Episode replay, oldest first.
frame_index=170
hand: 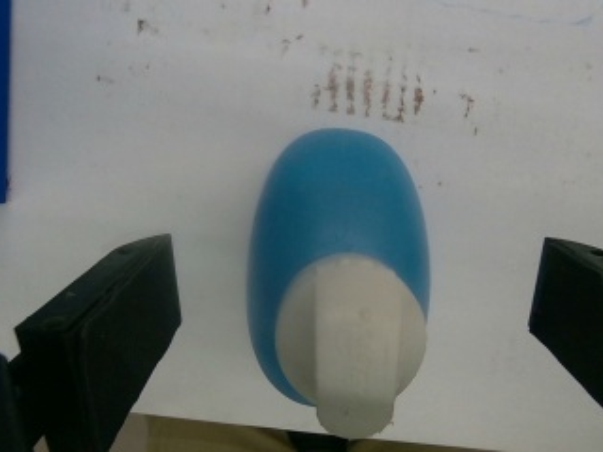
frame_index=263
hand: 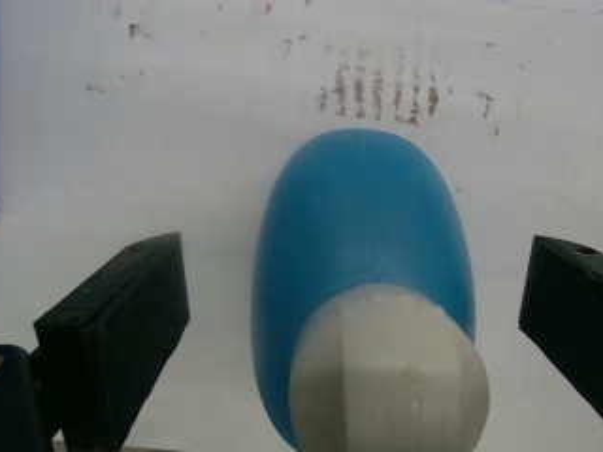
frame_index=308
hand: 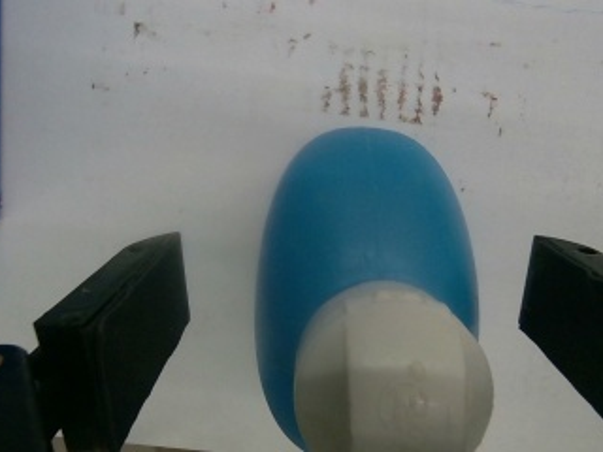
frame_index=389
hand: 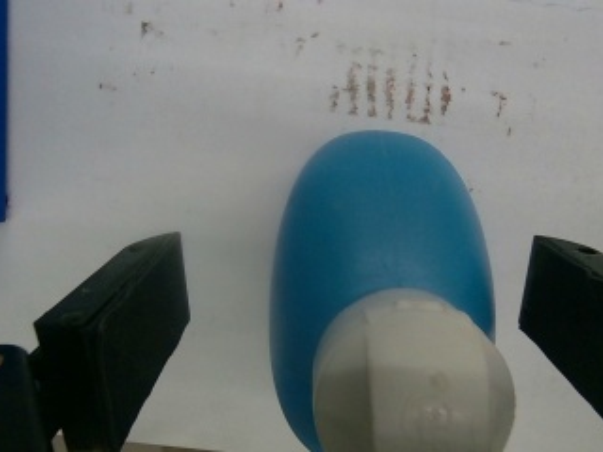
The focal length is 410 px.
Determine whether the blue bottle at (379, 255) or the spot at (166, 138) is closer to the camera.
blue bottle at (379, 255)

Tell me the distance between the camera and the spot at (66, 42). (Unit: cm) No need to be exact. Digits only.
24

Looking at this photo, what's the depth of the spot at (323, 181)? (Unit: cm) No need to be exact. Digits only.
9

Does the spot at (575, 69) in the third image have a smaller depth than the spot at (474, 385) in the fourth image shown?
No.

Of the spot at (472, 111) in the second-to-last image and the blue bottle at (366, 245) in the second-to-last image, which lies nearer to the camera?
blue bottle at (366, 245) in the second-to-last image

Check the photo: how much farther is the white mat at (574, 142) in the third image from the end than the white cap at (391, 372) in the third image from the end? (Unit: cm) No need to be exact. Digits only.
19

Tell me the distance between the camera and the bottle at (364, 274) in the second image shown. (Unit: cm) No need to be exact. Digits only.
8

